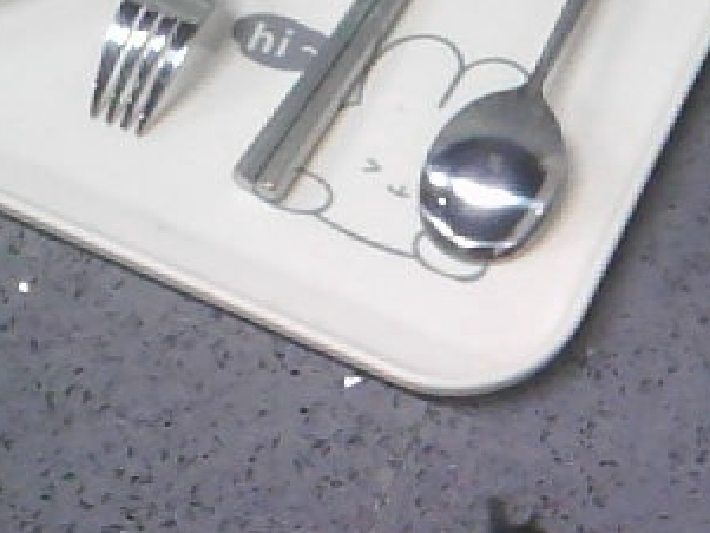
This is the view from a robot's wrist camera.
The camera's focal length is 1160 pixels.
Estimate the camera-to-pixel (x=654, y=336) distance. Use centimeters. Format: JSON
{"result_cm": 28.5}
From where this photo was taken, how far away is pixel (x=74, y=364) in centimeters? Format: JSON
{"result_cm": 29.3}
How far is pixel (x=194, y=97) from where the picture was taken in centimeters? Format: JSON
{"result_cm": 33.1}
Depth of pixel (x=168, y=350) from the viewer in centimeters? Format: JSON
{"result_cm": 29.4}
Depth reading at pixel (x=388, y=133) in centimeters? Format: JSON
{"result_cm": 32.2}
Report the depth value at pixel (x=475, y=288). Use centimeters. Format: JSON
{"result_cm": 29.5}
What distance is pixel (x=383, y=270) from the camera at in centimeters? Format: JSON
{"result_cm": 29.9}
